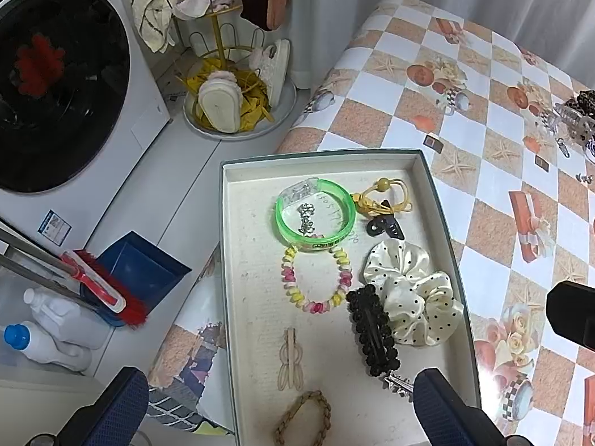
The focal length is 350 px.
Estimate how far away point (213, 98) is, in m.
0.871
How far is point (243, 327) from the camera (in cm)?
31.4
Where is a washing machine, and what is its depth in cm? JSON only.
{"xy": [41, 77], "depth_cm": 51.9}
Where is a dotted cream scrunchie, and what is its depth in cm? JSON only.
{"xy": [422, 310], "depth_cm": 27.9}
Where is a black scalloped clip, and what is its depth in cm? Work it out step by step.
Position in the image: (384, 223)
Endpoints: (366, 223), (400, 227)
Size in the image = √((400 - 366)² + (227 - 223)²) = 34 px
Real size ≈ 3.4 cm
Depth = focal length · real size / size in the image = 350 · 3.4 / 34 = 35.0 cm
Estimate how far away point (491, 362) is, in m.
0.296
